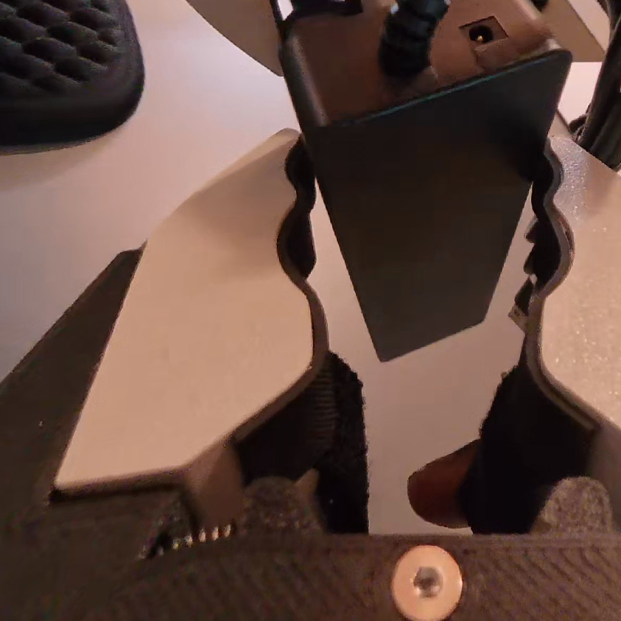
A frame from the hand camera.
### Can you tell me which is farther away, the spot at (435,431) or the spot at (395,166)?
(a) the spot at (395,166) (b) the spot at (435,431)
(b) the spot at (435,431)

### Give me the depth of the spot at (381,398).
(a) 30.1 cm (b) 58.8 cm
(a) 30.1 cm

### How far back from the lens is the spot at (579,591)?
(a) 5.3 cm (b) 1.4 cm (c) 3.4 cm (d) 2.2 cm
(a) 5.3 cm

### Which is nearer to us in this shot, the spot at (446,209) or the spot at (88,539)?
(a) the spot at (88,539) (b) the spot at (446,209)
(a) the spot at (88,539)

